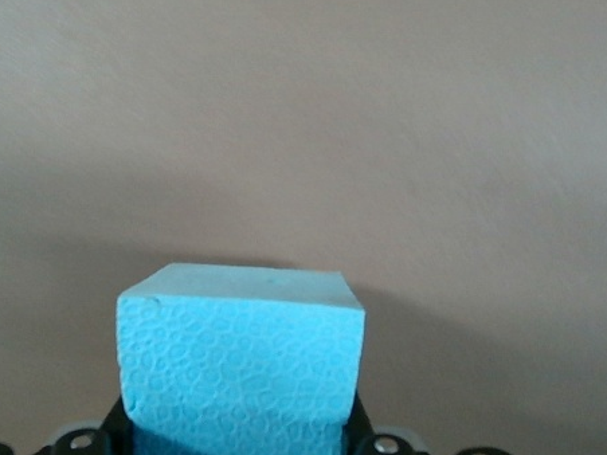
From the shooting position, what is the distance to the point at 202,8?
0.677 feet

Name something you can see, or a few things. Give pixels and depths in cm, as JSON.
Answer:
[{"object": "light blue foam cube", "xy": [241, 369], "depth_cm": 12.0}]

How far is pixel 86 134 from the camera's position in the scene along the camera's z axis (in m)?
0.21

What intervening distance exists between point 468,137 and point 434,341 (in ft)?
0.28

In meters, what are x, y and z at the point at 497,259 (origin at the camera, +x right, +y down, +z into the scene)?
(0.079, 0.013, 0.216)

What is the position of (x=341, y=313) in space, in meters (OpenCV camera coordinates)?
(0.009, 0.020, 0.120)

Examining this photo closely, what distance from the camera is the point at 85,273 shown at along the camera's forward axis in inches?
8.44

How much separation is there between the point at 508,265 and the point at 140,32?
178 millimetres

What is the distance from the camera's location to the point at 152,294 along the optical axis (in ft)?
0.38

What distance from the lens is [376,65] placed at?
21.0 cm

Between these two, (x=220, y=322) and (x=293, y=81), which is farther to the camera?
(x=293, y=81)

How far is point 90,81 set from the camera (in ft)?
0.68

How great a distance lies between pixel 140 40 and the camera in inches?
8.15

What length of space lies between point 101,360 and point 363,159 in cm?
13.9

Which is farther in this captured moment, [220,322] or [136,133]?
[136,133]

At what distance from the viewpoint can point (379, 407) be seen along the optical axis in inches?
8.68

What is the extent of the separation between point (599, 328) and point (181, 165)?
18.4cm
